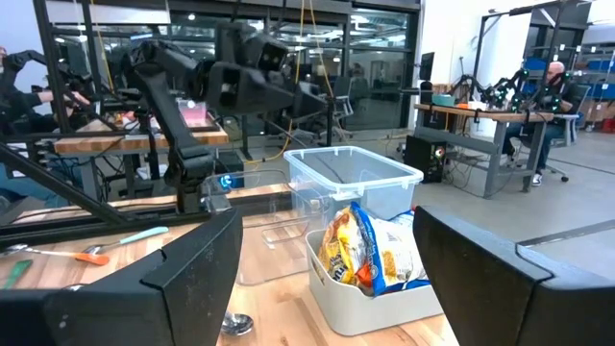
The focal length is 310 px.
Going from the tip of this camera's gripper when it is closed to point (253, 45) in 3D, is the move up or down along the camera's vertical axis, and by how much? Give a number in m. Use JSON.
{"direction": "up", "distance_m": 0.202}

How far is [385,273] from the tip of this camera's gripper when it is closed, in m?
0.292

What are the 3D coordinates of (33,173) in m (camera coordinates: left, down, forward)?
(0.481, 0.006, 0.546)

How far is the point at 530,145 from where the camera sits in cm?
320.8

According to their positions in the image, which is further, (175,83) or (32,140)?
(32,140)

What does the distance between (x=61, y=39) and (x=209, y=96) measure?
15.195 ft

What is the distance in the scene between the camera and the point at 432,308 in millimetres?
409

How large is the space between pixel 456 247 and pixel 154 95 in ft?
2.282

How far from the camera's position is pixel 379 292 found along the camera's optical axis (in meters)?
0.361

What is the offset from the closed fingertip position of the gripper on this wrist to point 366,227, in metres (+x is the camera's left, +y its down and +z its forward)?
(-0.070, 0.057, 0.304)

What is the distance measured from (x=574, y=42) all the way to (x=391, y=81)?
2845 mm

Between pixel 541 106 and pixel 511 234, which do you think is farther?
pixel 541 106

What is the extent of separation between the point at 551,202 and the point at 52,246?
3.747 meters

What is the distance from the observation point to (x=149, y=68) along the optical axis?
0.658 meters

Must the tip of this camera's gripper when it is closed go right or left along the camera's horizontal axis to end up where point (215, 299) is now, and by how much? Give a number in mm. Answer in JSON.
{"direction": "left", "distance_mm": 34}

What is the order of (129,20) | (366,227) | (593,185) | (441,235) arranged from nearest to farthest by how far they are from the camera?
(441,235)
(366,227)
(593,185)
(129,20)

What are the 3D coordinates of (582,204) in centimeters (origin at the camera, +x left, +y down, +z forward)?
(-267.3, 32.8, 298.2)

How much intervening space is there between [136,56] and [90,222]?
354 mm

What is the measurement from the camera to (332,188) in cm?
47.3

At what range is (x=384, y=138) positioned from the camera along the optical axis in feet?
17.254

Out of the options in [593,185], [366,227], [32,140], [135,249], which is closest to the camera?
[366,227]

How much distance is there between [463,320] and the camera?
3.16 inches

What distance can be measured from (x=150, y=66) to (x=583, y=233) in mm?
3153

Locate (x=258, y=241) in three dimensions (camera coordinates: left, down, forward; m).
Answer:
(0.092, 0.137, 0.602)

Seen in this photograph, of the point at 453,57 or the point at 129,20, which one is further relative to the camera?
the point at 453,57

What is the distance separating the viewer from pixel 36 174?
54.7 cm

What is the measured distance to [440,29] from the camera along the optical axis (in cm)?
492.7
